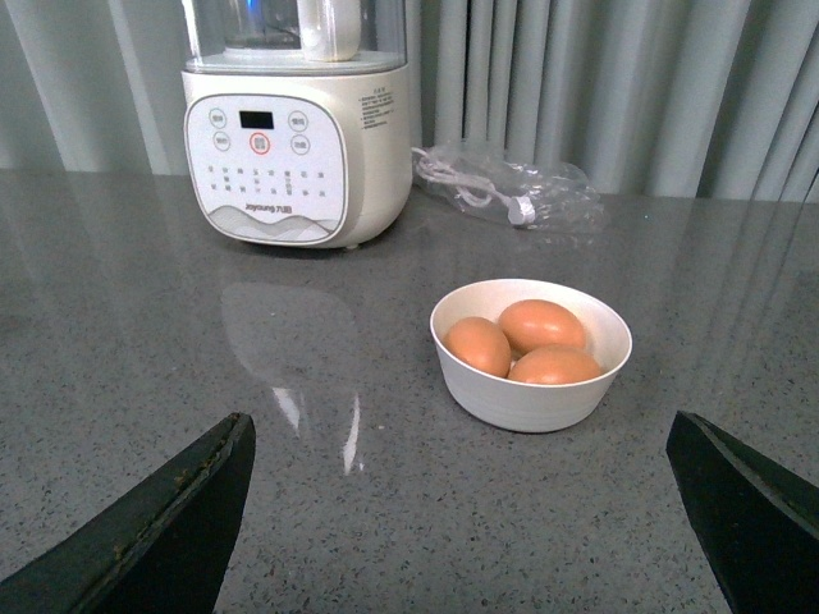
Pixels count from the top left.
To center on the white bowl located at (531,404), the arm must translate right.
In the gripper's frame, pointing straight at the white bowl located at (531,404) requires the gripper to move down.
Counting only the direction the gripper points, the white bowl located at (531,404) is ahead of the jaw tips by 5.2 in.
